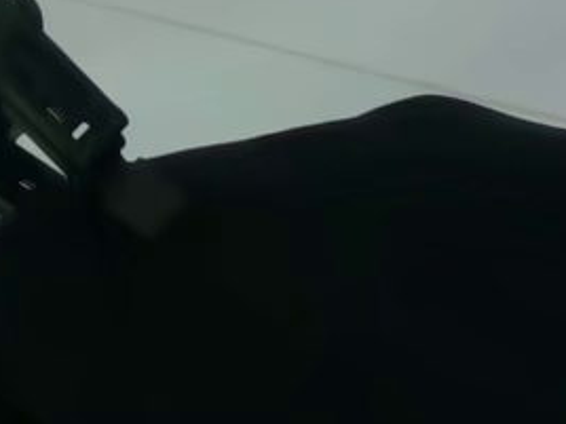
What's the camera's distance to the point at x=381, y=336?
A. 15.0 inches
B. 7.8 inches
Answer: A. 15.0 inches
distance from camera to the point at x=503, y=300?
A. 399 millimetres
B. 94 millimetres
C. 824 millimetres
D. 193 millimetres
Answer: A. 399 millimetres
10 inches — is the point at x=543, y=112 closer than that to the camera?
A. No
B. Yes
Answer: A. No
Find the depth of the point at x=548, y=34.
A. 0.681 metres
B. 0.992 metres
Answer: A. 0.681 metres
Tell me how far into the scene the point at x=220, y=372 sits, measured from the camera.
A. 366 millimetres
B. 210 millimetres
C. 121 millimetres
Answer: A. 366 millimetres
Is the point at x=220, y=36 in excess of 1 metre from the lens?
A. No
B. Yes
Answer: A. No
